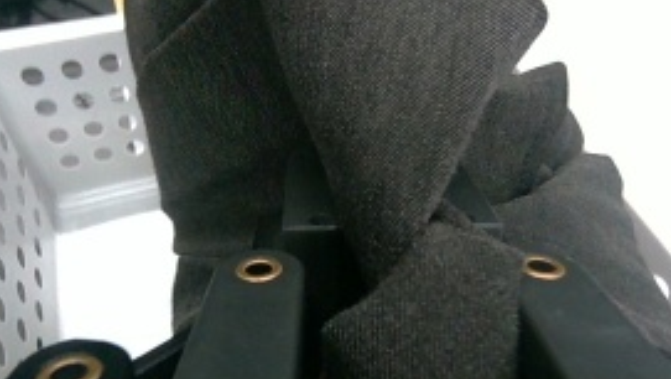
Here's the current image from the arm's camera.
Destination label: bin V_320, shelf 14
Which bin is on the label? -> The label says bin V_320.
what is distance of the basket at (3, 234) to the camera -> 18cm
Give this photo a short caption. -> Dark fabric at a robot gripper
Ranking the cloth at (399, 216) and pixel (209, 352) by distance from the camera, which comes out farther? -> the cloth at (399, 216)
What's the depth of pixel (1, 167) in this frame? -> 19cm
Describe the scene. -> A bunched piece of dark grey fabric fills the middle of the view, close to the camera. Black gripper parts with brass-coloured rings are at the bottom. Behind the fabric is a light-coloured plastic basket with holes in its sides.
Need the closer of pixel (112, 248) and pixel (333, 60) to the camera. -> pixel (333, 60)
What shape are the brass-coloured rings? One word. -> Round
